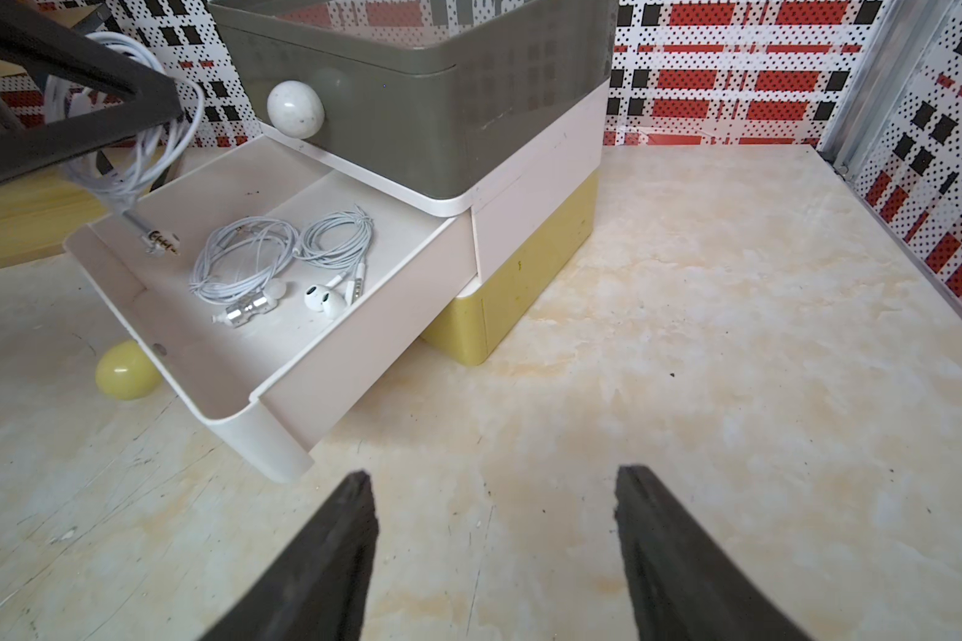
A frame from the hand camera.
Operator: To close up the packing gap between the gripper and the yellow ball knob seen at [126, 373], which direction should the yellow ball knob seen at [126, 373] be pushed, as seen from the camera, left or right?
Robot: Right
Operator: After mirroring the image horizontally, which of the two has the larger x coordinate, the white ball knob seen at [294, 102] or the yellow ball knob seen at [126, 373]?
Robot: The yellow ball knob
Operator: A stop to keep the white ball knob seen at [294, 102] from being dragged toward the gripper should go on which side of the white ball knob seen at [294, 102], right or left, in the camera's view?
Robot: Right
